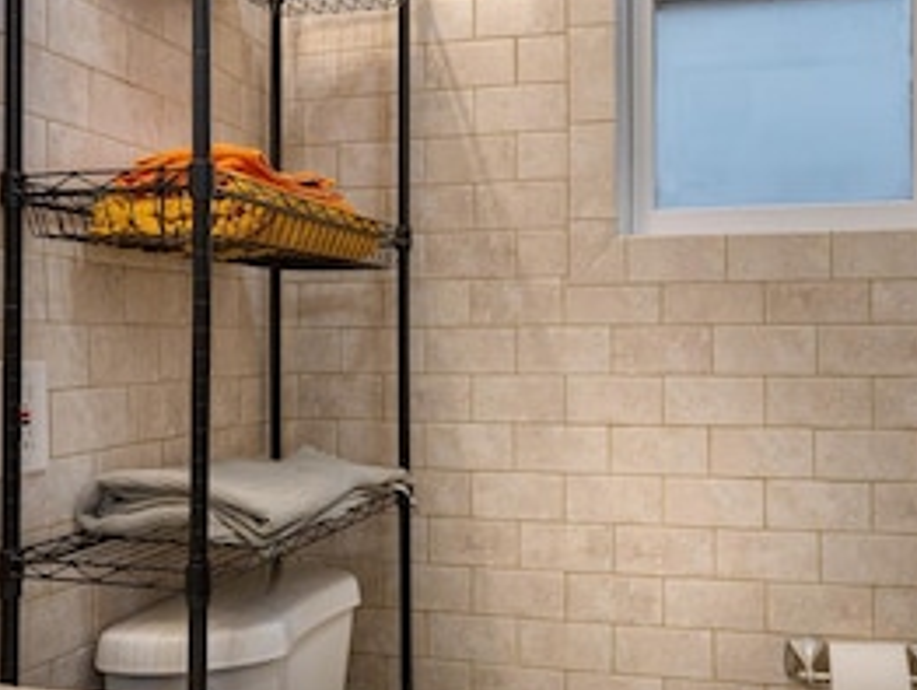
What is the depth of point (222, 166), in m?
1.259
